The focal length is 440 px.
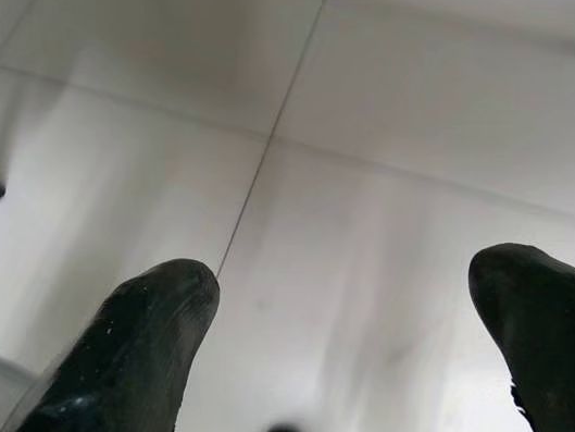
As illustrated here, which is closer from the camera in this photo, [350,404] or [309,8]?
[350,404]

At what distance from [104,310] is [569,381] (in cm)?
7.5

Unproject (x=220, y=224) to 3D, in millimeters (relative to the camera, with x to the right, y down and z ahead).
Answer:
(-115, 15, 761)

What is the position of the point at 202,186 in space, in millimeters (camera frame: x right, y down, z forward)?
(-153, -53, 806)

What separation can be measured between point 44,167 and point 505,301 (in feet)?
2.993

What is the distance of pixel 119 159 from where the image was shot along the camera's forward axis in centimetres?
84.3

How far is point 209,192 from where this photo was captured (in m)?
0.799

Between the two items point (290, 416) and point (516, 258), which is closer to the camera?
point (516, 258)

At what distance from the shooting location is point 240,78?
0.877 m

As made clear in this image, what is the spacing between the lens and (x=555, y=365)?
0.070 meters

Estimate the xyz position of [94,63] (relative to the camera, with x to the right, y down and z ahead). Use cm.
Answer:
(-38.8, -30.6, 90.4)

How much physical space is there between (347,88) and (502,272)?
2.640 feet

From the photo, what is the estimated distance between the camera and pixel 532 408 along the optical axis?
0.077 meters

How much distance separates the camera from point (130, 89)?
0.890m

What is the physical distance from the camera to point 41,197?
2.700 ft

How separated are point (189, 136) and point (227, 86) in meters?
0.126

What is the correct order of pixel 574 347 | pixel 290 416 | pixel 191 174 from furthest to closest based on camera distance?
pixel 191 174 → pixel 290 416 → pixel 574 347

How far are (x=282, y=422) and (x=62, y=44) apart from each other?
0.842m

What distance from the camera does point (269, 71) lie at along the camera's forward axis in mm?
879

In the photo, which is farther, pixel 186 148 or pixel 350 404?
pixel 186 148

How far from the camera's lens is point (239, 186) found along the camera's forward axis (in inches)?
31.27

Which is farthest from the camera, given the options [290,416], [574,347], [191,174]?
[191,174]

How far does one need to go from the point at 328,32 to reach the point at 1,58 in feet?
2.169
